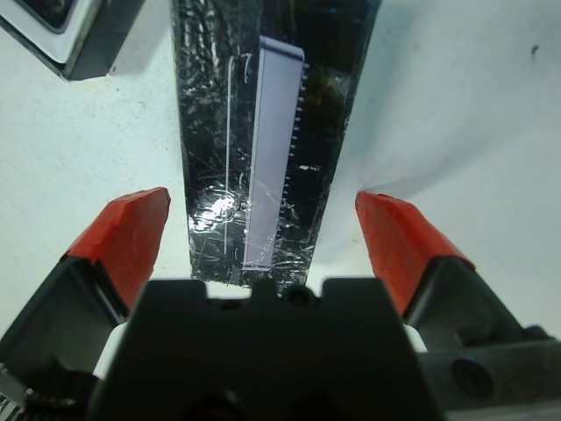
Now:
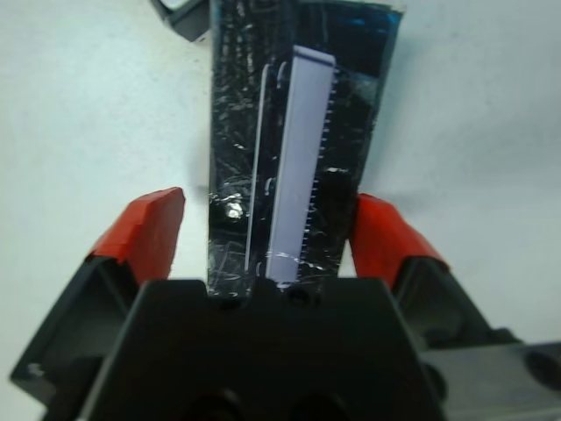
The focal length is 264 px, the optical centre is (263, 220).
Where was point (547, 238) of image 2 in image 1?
[532, 180]
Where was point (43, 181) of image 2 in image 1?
[52, 216]
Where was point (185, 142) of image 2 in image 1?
[139, 162]
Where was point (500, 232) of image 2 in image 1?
[471, 185]
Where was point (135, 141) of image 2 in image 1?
[102, 170]
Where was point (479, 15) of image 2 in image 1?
out of view
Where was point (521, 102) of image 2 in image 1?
[460, 36]
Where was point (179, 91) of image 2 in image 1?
[117, 119]
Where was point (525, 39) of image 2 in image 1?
out of view
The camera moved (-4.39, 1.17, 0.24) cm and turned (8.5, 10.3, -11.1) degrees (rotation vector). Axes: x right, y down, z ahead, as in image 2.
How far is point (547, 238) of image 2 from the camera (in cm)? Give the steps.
In image 1: (532, 180)
Lens distortion: too large to triangulate
Estimated depth ~ 11.7 cm
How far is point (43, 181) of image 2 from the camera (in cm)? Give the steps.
In image 1: (52, 216)
Lens distortion: small
Corrected for the turn = (52, 216) rotated by (-8.5, -10.3, 11.1) degrees = (-37, 205)
Parallax in x = -37 - 43 = -80 px
Pixels from centre = -37 - 263 = -300 px
Depth = (focal length * move right - pixels from centre * move ahead) / parallax = (264 * (-4.39) - (-300) * 0.24) / (-80) = (-1158.96 - (-72)) / (-80) = -1086.96 / (-80) = 13.6 cm
